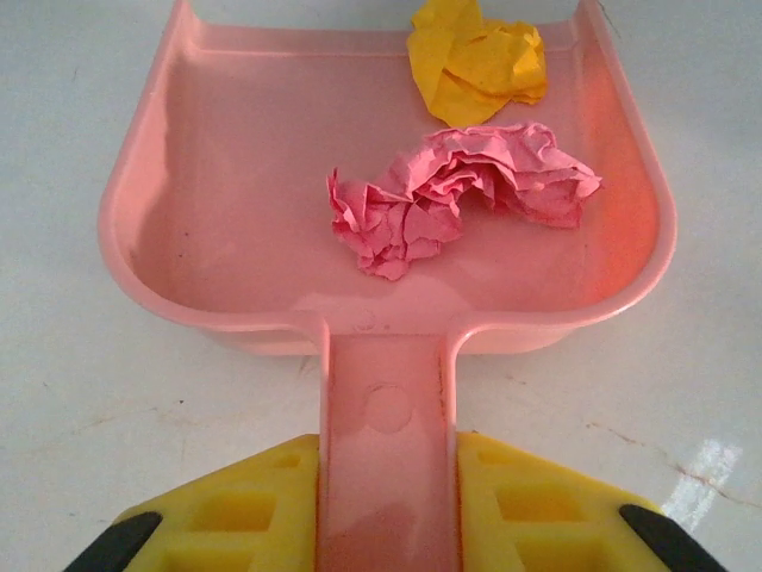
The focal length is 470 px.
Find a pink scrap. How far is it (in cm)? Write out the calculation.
Location: (463, 190)
Edges: (333, 230), (574, 159)
Size in pixels = √((574 − 333)² + (230 − 159)²) = 251 px
Actual size ≈ 7.2 cm
Distance = focal length × actual size / size in pixels = 470 × 7.2 / 251 = 13.5 cm
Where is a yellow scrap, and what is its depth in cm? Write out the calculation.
Location: (476, 66)
Edges: (410, 63), (544, 63)
Size in pixels = 544 − 410 = 134 px
Actual size ≈ 4.3 cm
Distance = focal length × actual size / size in pixels = 470 × 4.3 / 134 = 15.1 cm
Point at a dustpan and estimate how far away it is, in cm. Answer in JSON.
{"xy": [238, 179], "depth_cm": 15.1}
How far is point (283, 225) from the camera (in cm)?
14.6
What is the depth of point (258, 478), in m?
0.076
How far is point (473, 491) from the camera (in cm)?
7.3
